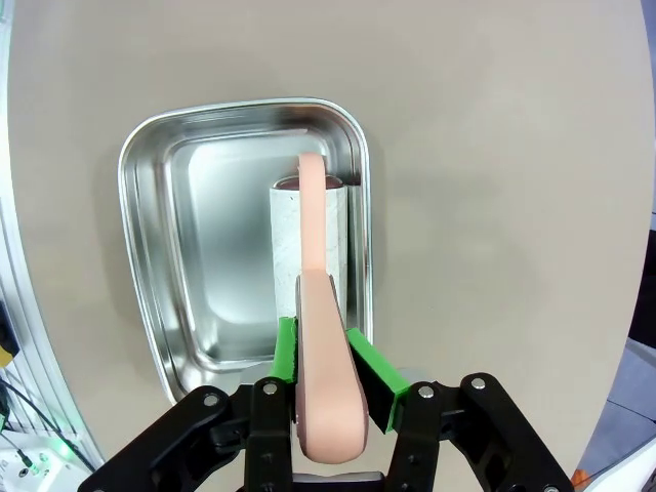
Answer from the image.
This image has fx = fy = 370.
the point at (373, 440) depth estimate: 12.0 inches.
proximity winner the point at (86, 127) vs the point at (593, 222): The point at (86, 127).
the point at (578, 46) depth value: 9.3 inches.
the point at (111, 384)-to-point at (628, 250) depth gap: 2.0 inches.
